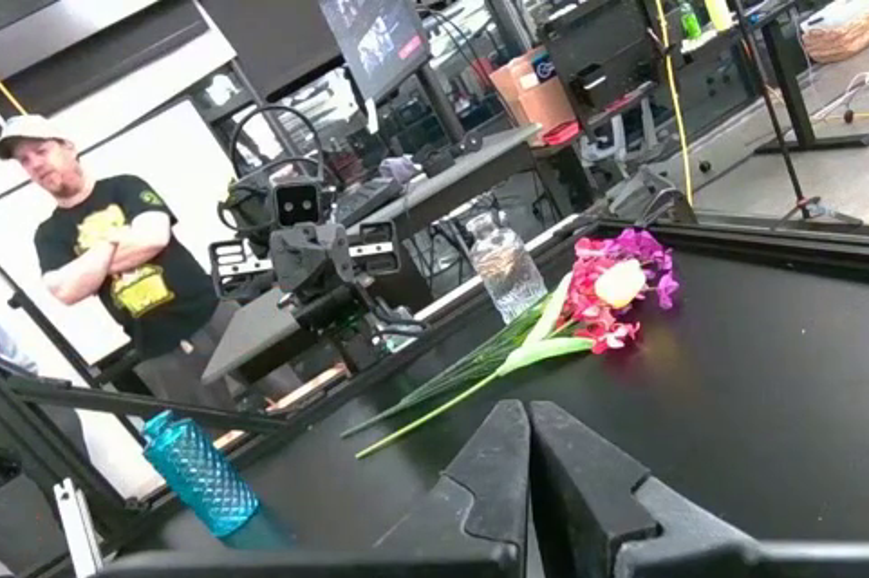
What is the longest dimension of the blue vase at pixel (199, 472)? Answer in inches.
Answer: 5.3 inches.
How far back from the lens is the stem at pixel (403, 432)? Answer in inches.
Answer: 23.1 inches.
What is the distance between the camera and the blue vase at pixel (199, 472)? Answer in inches.
Answer: 21.9 inches.
